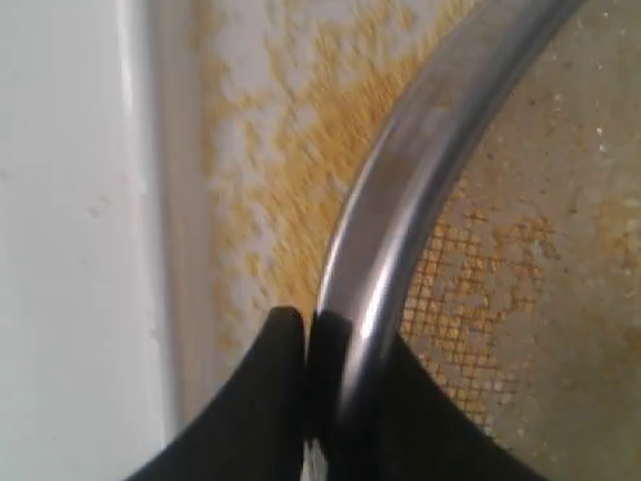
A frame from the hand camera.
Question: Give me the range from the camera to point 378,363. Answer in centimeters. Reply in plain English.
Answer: The distance from the camera to point 378,363 comes out to 8 cm.

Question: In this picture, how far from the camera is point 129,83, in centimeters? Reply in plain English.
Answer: From the look of it, point 129,83 is 17 cm from the camera.

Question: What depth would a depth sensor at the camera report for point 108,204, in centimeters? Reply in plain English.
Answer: The camera is separated from point 108,204 by 17 cm.

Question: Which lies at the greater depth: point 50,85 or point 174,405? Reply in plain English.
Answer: Of point 50,85 and point 174,405, the one with the larger depth is point 174,405.

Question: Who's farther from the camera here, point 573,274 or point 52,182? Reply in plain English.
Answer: Between point 573,274 and point 52,182, the object deeper in the scene is point 52,182.

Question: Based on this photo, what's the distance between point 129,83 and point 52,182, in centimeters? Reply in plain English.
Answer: The segment joining point 129,83 and point 52,182 has a length of 3 cm.

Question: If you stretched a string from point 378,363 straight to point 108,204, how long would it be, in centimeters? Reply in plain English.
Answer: The distance of point 378,363 from point 108,204 is about 11 cm.

